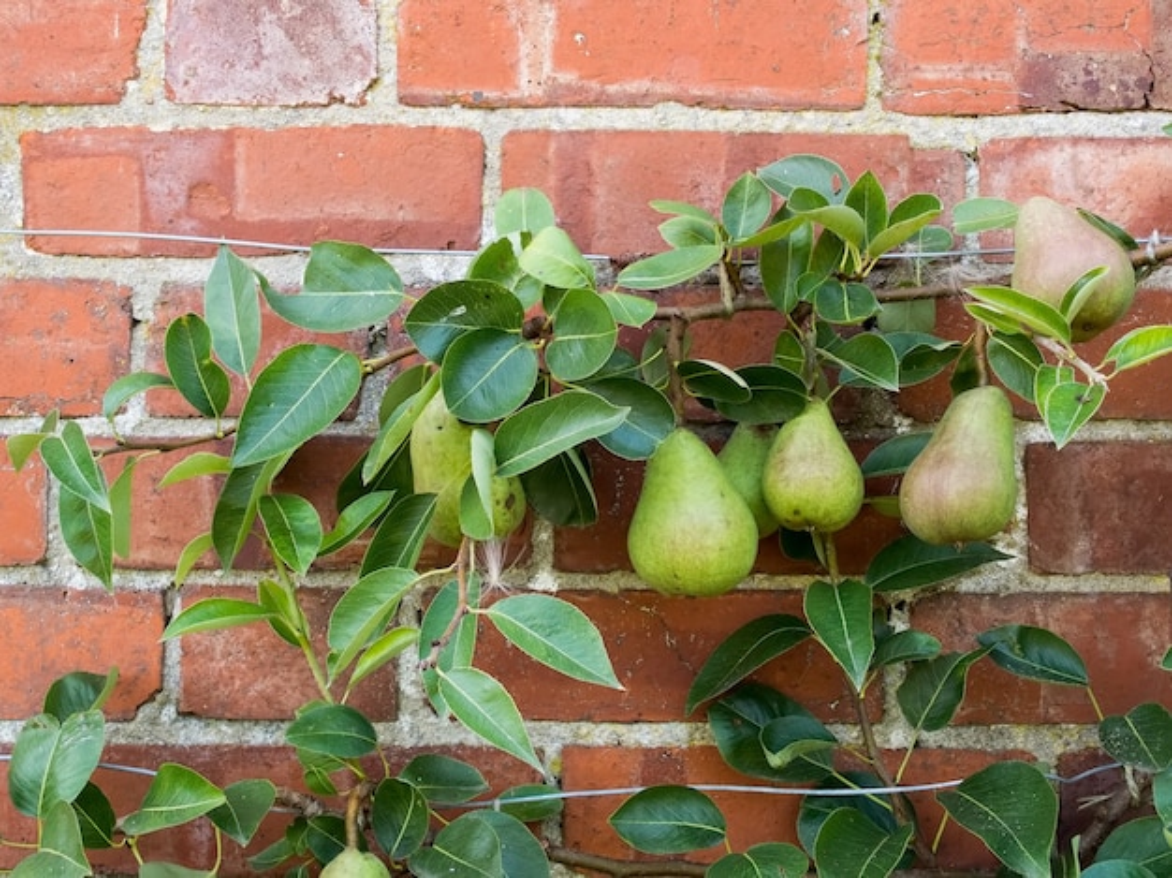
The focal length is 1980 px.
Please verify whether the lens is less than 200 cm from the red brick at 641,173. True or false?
True.
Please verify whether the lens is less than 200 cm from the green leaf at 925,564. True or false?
True.
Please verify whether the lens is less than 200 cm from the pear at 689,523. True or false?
True.
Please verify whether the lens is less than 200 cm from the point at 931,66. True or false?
True.
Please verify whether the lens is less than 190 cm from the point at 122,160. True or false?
True.
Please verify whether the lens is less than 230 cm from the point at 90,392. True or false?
True.
